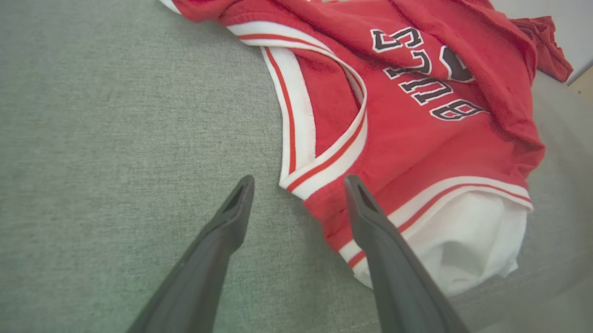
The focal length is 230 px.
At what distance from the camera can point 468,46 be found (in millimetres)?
193

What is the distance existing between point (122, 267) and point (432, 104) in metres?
0.23

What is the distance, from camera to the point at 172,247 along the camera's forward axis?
0.320 feet

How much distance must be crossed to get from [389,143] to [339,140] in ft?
0.12

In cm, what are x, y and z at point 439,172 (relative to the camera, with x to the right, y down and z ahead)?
(8.7, 0.7, 13.7)

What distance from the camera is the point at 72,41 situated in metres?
0.14

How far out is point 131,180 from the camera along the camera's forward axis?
0.350 ft

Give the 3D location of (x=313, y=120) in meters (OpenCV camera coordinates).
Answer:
(0.011, -0.025, 0.143)

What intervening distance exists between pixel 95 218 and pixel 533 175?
301 mm

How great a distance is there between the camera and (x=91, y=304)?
84 millimetres

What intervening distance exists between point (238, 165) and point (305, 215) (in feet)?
0.15

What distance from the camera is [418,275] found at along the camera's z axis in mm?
61

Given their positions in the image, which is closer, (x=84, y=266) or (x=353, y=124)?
(x=84, y=266)

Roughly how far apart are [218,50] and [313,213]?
13.7cm

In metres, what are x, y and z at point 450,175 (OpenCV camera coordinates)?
(0.090, 0.009, 0.131)

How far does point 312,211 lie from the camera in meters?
0.11

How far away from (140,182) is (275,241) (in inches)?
2.79

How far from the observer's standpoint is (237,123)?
13.5cm

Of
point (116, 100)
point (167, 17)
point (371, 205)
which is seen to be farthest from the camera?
point (167, 17)

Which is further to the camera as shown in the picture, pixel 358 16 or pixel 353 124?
pixel 358 16

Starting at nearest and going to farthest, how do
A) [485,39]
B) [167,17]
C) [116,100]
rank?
[116,100], [167,17], [485,39]

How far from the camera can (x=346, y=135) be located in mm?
132
